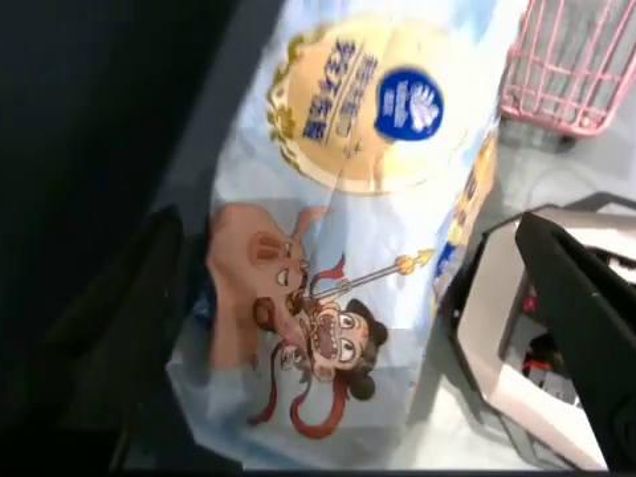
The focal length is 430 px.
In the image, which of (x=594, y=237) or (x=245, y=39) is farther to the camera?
(x=594, y=237)

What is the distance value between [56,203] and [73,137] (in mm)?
39

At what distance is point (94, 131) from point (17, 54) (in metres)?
0.067

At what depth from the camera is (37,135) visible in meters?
0.252

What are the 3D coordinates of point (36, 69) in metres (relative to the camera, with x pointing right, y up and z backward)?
(-0.165, 0.099, -0.258)

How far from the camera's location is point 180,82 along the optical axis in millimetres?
256

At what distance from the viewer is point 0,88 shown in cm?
25.7

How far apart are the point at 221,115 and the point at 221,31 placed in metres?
0.051

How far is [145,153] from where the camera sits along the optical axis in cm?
25.1

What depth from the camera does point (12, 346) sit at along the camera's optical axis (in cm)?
23.7

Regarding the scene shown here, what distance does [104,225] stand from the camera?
9.64 inches

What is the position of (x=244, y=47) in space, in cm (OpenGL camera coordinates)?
(-4.4, 11.1, -25.7)

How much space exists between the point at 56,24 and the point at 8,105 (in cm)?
5.5

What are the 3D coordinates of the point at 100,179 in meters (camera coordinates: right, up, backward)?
(-0.124, 0.033, -0.248)

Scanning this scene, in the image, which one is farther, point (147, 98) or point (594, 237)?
point (594, 237)

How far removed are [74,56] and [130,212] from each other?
0.329 feet

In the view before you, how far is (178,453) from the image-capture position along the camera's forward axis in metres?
0.212

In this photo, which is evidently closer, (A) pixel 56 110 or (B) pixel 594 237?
(A) pixel 56 110

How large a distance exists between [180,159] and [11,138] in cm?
9.8

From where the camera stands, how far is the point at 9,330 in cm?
23.7

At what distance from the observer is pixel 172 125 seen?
0.831ft
